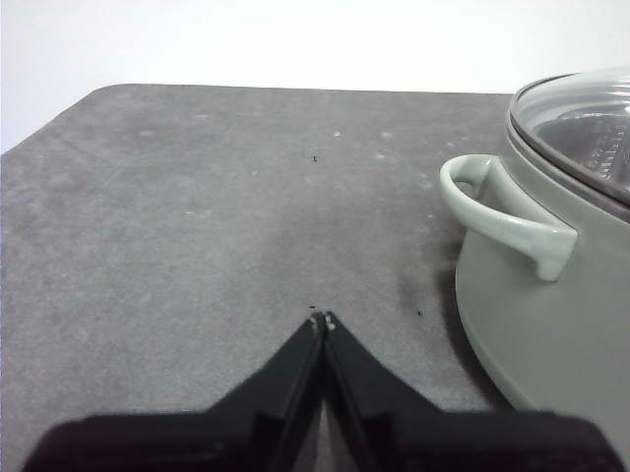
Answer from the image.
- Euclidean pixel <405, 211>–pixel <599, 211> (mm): 254
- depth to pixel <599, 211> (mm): 162
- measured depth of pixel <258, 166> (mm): 489
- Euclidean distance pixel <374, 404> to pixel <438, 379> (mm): 194
